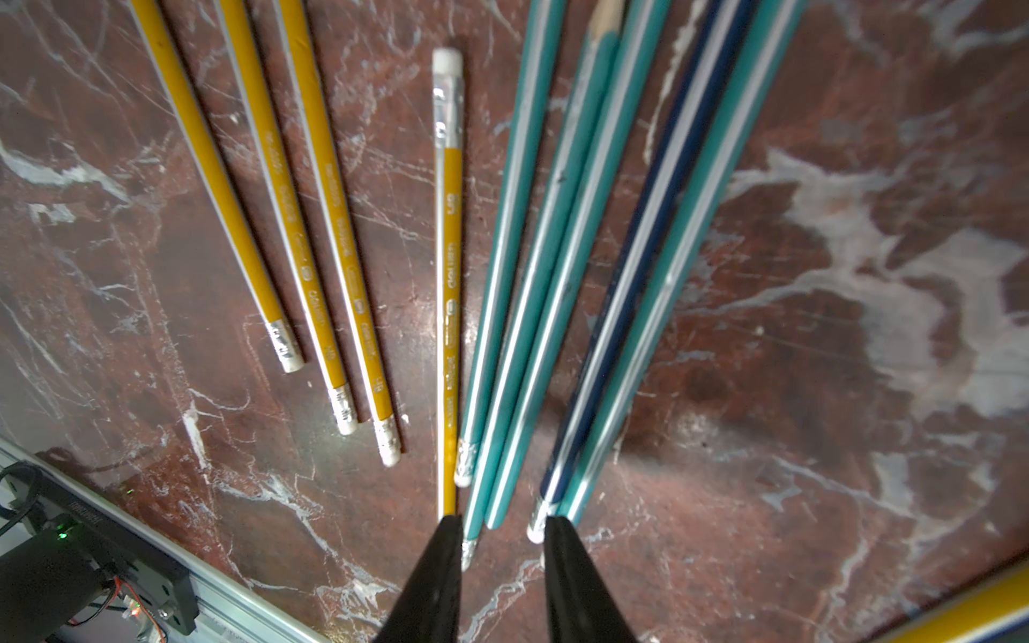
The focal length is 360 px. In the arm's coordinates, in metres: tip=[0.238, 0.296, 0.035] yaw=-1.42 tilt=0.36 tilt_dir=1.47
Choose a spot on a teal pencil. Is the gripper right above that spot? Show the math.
Teal pencil: pixel (720, 152)
Going straight down, the gripper lands at: (535, 455)
Offset right in the image ≈ 0.037 m
Offset up in the image ≈ 0.085 m
Image right, in the arm's axes = (cos(yaw), sin(yaw)) = (cos(-1.42), sin(-1.42)) = (0.150, -0.989)
Image up, in the arm's axes = (-sin(yaw), cos(yaw)) = (0.989, 0.150)
Move = offset right × image right + offset up × image up = 0.037 × (0.150, -0.989) + 0.085 × (0.989, 0.150) = (0.090, -0.024) m
Goal = tip + move = (0.238, 0.296) + (0.090, -0.024) = (0.328, 0.272) m
Length of the move = √(0.090² + (-0.024)²) = 0.093 m
Lined up (within 0.02 m)? 0.093 ≥ 0.02, so no
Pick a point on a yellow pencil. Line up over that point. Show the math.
Yellow pencil: pixel (151, 25)
Going straight down, the gripper lands at: (535, 455)
Offset right in the image ≈ -0.120 m
Offset up in the image ≈ 0.120 m
Image right, in the arm's axes = (cos(yaw), sin(yaw)) = (cos(-1.42), sin(-1.42)) = (0.150, -0.989)
Image up, in the arm's axes = (-sin(yaw), cos(yaw)) = (0.989, 0.150)
Move = offset right × image right + offset up × image up = -0.120 × (0.150, -0.989) + 0.120 × (0.989, 0.150) = (0.101, 0.137) m
Goal = tip + move = (0.238, 0.296) + (0.101, 0.137) = (0.339, 0.433) m
Length of the move = √(0.101² + 0.137²) = 0.170 m
Lined up before moving (within 0.02 m)? 0.170 ≥ 0.02, so no
